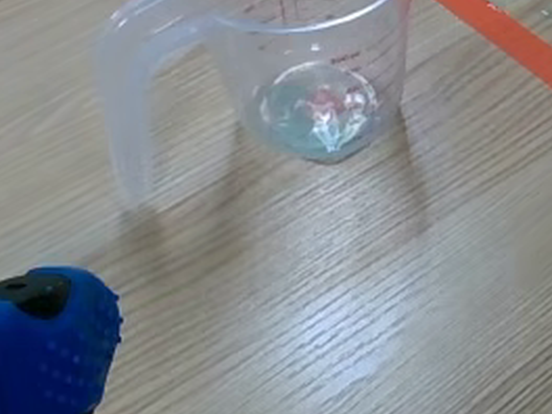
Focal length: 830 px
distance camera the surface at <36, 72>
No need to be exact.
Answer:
425 millimeters.
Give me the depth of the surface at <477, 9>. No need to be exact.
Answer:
416 millimeters.
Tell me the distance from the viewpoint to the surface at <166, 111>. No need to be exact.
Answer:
397 millimeters.
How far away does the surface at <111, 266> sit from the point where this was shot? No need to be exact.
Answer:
346 millimeters.
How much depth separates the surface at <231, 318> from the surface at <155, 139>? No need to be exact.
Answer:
62 millimeters.
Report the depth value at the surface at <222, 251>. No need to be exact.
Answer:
344 millimeters.
